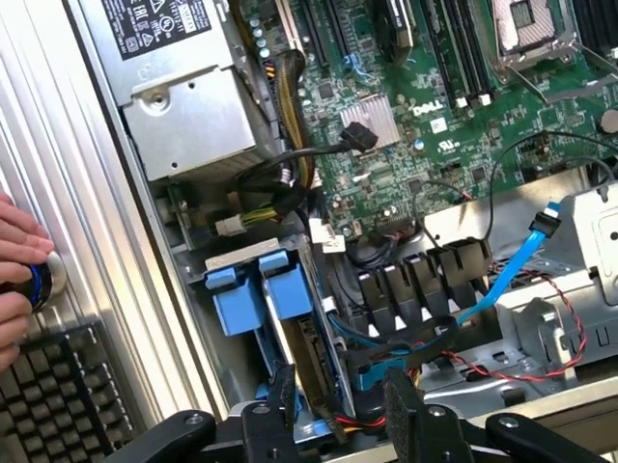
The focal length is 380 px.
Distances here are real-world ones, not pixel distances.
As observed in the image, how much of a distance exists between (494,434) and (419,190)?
0.282 meters

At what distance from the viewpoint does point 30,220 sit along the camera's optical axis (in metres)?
0.366

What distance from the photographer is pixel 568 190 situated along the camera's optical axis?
360 mm

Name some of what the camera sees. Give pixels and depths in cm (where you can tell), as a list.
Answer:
- disk (291, 294): 22.3 cm
- thin blue cable (511, 265)
- round knob (47, 279): 36.5 cm

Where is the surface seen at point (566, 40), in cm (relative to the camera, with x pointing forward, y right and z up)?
(32.9, 22.6, 17.1)

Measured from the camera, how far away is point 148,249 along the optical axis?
0.385 metres

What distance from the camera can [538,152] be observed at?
34.2cm

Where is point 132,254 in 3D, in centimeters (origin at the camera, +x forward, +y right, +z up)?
(38.5, -17.9, -1.9)

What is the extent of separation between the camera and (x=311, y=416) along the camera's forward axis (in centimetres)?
24.6

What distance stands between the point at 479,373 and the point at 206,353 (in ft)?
0.631

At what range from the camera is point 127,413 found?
1.251 feet

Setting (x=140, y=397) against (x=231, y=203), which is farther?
(x=140, y=397)

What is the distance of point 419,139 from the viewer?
1.135 feet

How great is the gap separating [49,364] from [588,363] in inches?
18.38

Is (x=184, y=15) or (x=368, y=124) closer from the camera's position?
(x=184, y=15)

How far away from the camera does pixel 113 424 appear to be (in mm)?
369

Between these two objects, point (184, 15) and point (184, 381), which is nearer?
point (184, 15)

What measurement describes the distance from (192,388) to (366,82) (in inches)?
13.80
